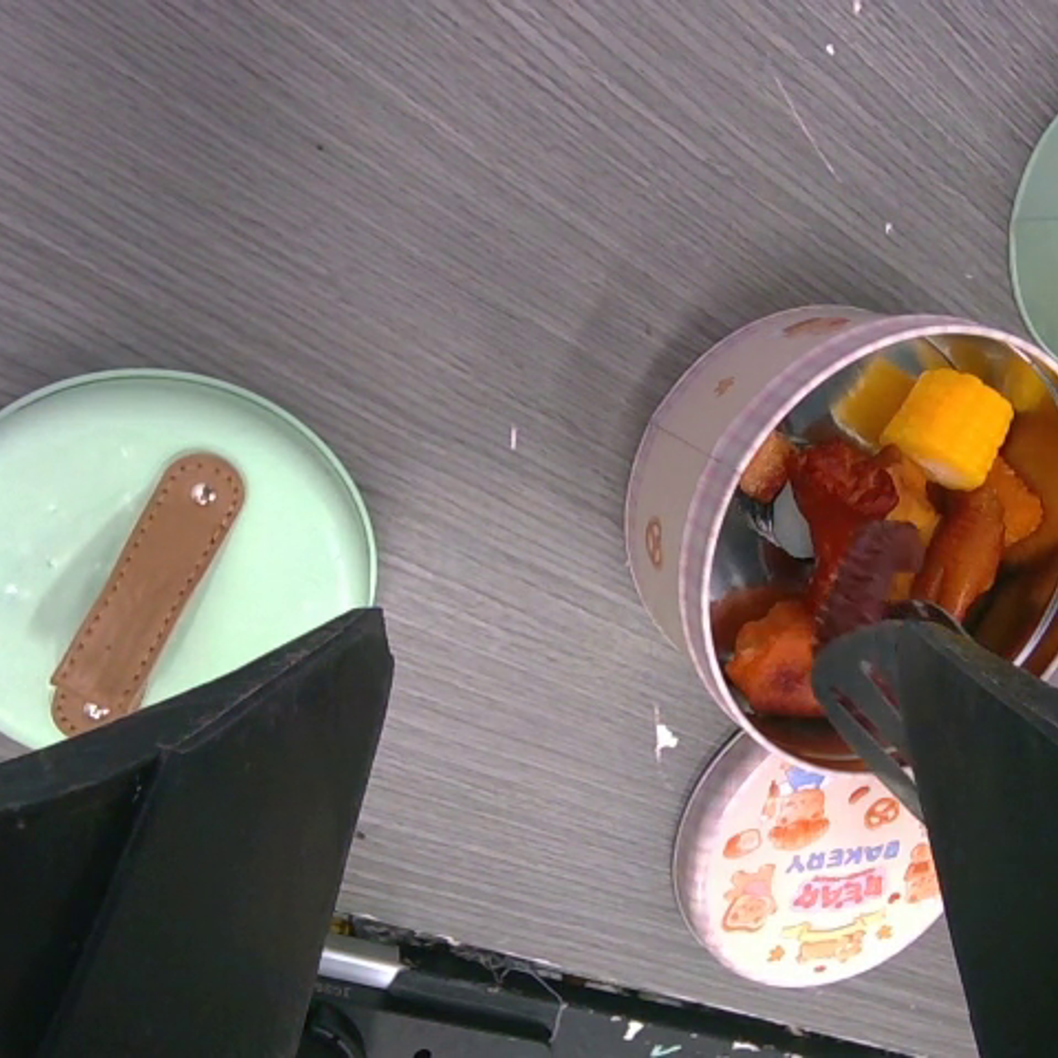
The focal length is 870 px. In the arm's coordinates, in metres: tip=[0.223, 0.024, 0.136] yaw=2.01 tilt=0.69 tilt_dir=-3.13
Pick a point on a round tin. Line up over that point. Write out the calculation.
Round tin: pixel (801, 865)
Spot straight below the gripper: (509, 486)
Error right in the image ≈ 0.105 m
Error up in the image ≈ -0.151 m
Image right, in the arm's axes = (cos(yaw), sin(yaw)) = (cos(2.01), sin(2.01)) = (-0.425, 0.905)
Image up, in the arm's axes = (-sin(yaw), cos(yaw)) = (-0.905, -0.425)
Move = error right * image right + error up * image up = 0.105 * (-0.425, 0.905) + (-0.151) * (-0.905, -0.425) = (0.092, 0.159) m
Goal = tip + move = (0.223, 0.024) + (0.092, 0.159) = (0.315, 0.183) m
Distance to move = sqrt(0.092^2 + 0.159^2) = 0.184 m
Lined up before moving (within 0.02 m)? 0.184 >= 0.02, so no
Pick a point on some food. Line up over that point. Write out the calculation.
Food: pixel (948, 424)
Spot straight below the gripper: (509, 486)
Error right in the image ≈ 0.130 m
Error up in the image ≈ 0.020 m
Image right, in the arm's axes = (cos(yaw), sin(yaw)) = (cos(2.01), sin(2.01)) = (-0.425, 0.905)
Image up, in the arm's axes = (-sin(yaw), cos(yaw)) = (-0.905, -0.425)
Move = error right * image right + error up * image up = 0.130 * (-0.425, 0.905) + 0.020 * (-0.905, -0.425) = (-0.073, 0.109) m
Goal = tip + move = (0.223, 0.024) + (-0.073, 0.109) = (0.150, 0.133) m
Distance to move = sqrt((-0.073)^2 + 0.109^2) = 0.131 m
Lined up before moving (within 0.02 m)? 0.131 >= 0.02, so no
